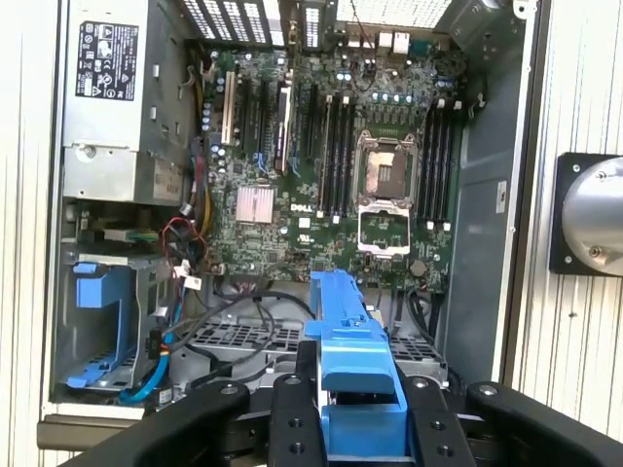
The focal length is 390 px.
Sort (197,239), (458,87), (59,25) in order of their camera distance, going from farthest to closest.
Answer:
(458,87), (197,239), (59,25)

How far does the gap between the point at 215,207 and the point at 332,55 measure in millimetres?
238

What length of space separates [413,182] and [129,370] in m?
0.386

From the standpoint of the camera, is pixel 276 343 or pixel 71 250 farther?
pixel 276 343

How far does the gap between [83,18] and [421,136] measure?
0.374 m

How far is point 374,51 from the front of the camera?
0.469 m

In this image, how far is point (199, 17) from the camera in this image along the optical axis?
1.359 feet

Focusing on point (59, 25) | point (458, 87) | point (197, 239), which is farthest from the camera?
point (458, 87)

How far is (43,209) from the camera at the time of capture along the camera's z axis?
33.8 centimetres

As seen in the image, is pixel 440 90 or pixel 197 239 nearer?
pixel 197 239

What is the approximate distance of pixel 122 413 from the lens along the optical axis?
1.119 feet

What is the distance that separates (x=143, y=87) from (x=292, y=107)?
150 millimetres

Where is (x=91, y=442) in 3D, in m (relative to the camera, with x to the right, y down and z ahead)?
(-0.195, 0.180, 0.337)

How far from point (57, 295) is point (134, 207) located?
128 millimetres

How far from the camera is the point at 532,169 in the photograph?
0.344 m

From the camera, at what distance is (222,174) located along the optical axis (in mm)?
483

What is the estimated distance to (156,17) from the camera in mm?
345

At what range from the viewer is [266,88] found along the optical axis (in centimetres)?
47.8

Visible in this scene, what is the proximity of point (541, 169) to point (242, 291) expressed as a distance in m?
0.430

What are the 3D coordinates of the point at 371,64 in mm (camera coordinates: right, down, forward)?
(74, -215, 474)

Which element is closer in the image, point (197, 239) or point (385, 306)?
point (197, 239)

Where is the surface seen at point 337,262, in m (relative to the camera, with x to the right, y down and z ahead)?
(0.033, 0.029, 0.491)

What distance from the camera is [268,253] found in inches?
19.32
